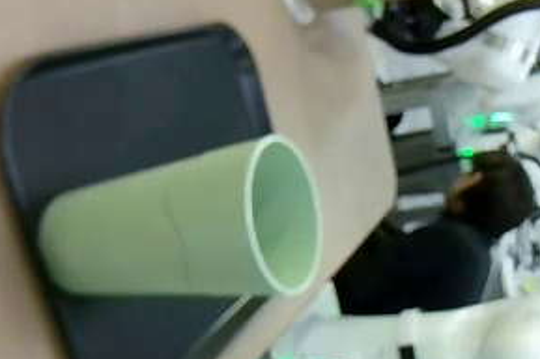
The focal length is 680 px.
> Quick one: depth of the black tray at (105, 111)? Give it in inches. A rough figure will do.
18 inches.
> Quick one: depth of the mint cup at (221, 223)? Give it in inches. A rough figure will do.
13 inches.
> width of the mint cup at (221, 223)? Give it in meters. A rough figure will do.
0.07 meters.
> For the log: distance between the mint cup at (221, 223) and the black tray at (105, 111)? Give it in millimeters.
192 millimeters.
